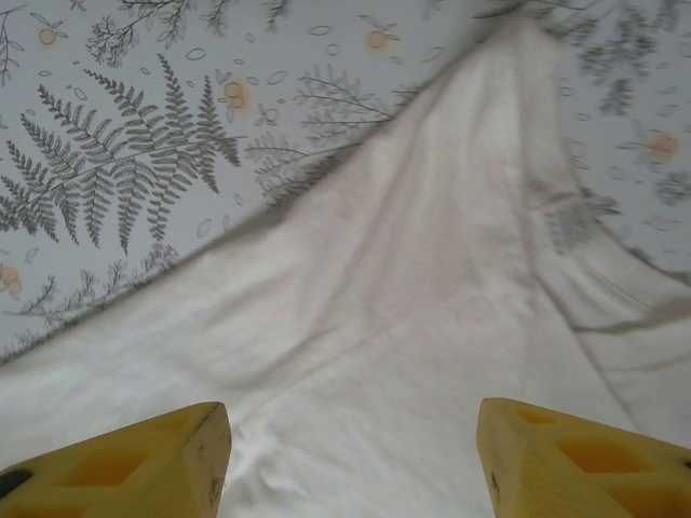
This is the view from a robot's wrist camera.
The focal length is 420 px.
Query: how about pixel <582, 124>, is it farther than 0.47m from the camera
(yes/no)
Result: No
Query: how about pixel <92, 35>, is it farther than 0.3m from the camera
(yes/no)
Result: No
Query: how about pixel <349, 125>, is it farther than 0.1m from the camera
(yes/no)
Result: Yes
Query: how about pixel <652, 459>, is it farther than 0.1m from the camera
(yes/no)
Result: No
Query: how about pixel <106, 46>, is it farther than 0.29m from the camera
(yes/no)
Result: No
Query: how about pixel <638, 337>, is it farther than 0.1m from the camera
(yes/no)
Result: Yes
